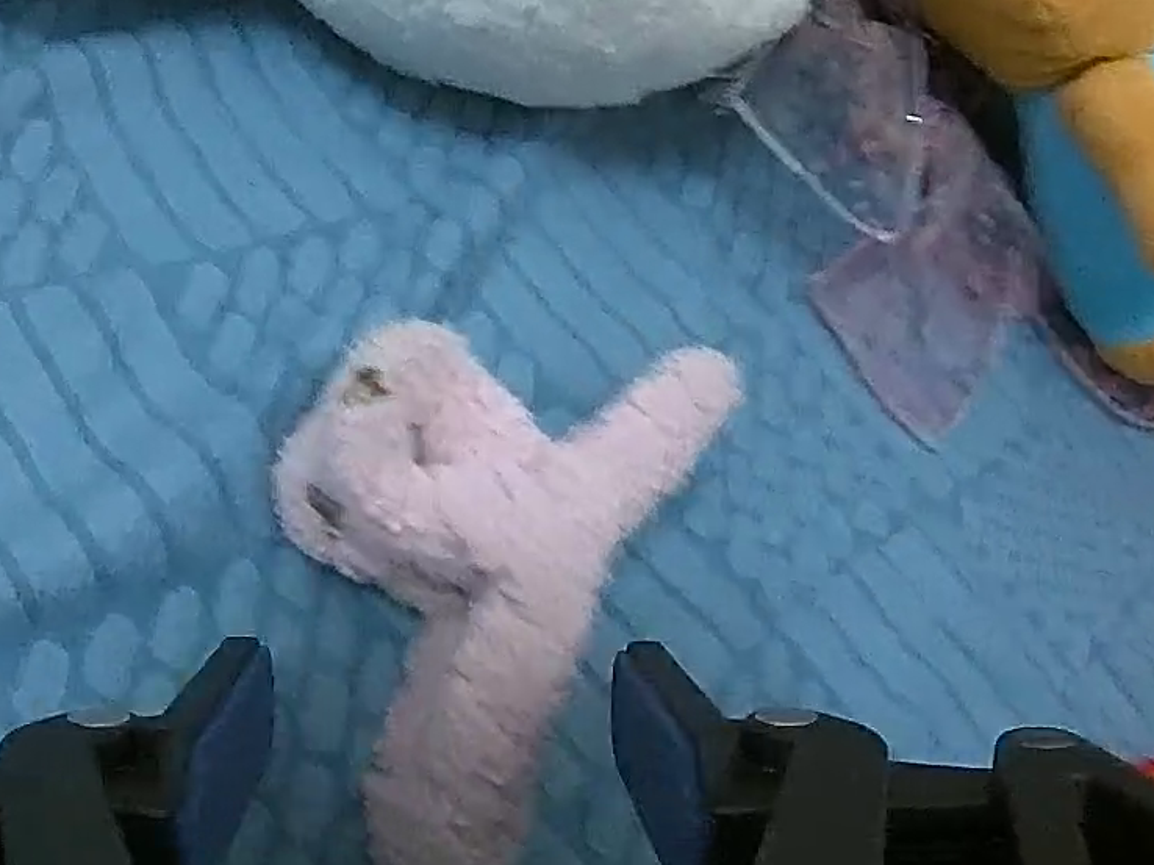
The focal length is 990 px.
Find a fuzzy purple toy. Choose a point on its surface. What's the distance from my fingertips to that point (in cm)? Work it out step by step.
Where the fingertips would meet: pixel (433, 671), depth ≈ 13.1 cm
Fuzzy purple toy: pixel (480, 601), depth ≈ 14.6 cm
Ahead = object depth − fingertip depth = 14.6 − 13.1 = 1.5 cm
Right of the fingertips ≈ 0.7 cm
Down from the fingertips ≈ -0.7 cm
Straight-line distance = √(ahead² + right² + down²) = √(1.5² + 0.7² + (-0.7)²) = 1.8 cm
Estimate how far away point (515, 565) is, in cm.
14.8
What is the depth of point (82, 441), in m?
0.146
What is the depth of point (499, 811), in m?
0.137
